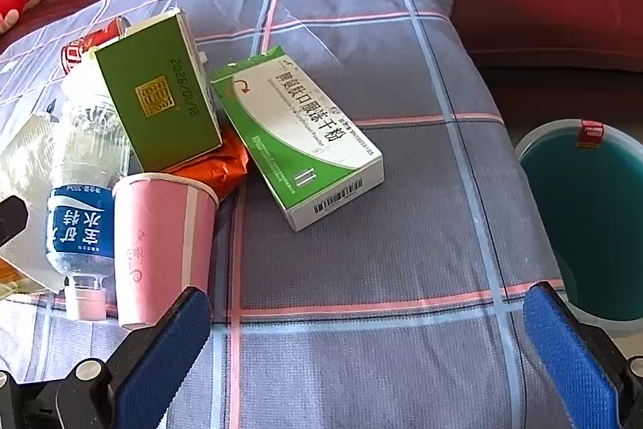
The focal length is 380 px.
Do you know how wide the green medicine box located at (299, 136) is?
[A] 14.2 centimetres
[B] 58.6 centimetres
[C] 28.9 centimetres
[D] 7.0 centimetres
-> D
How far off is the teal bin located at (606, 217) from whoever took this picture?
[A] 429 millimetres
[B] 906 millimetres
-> A
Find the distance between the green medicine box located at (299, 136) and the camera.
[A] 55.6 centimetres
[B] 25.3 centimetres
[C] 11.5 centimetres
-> B
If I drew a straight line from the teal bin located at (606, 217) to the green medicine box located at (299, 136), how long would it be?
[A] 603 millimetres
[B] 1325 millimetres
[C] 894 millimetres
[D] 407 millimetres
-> D
